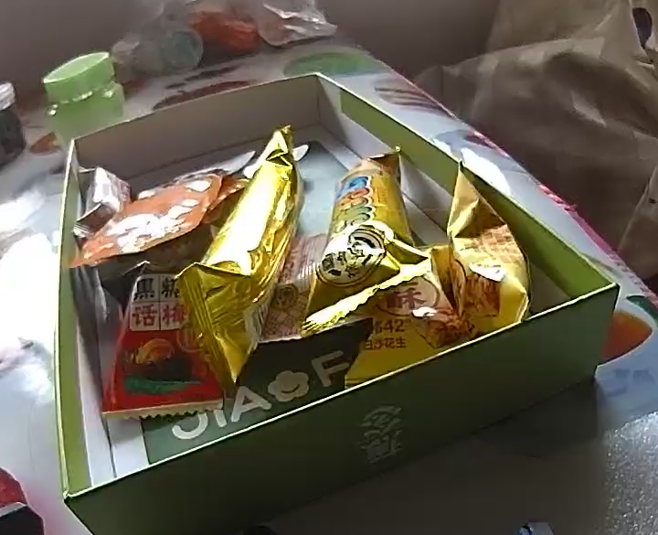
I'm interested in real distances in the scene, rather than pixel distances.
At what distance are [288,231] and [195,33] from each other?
44.4 cm

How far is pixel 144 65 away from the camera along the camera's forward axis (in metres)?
0.550

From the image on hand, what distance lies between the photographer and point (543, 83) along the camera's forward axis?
0.571 m

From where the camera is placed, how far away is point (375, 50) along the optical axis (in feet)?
2.320

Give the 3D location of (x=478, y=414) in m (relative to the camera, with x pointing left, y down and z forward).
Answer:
(-0.039, 0.038, 0.141)

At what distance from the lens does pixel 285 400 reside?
0.163 metres

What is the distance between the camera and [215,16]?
53.0cm

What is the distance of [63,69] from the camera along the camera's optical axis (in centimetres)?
37.6

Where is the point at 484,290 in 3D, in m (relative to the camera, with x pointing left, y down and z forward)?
(-0.042, 0.005, 0.147)

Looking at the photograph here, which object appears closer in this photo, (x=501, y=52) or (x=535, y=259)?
(x=535, y=259)

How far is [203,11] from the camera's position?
0.524 m

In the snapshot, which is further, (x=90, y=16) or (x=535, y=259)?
(x=90, y=16)

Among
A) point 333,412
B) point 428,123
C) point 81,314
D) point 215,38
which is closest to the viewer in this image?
point 333,412

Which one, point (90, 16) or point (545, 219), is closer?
point (545, 219)

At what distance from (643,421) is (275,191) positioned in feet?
0.468

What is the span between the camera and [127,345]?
0.172 meters

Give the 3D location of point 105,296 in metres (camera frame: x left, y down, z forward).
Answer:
(0.086, 0.008, 0.204)

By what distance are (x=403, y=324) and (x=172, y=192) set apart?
12.0cm

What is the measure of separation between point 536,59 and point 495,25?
0.131 meters

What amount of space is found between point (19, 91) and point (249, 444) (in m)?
0.688

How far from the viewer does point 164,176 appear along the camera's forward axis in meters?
0.309

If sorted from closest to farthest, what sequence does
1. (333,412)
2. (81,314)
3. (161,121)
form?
1. (333,412)
2. (81,314)
3. (161,121)

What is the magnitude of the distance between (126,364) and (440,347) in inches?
3.85
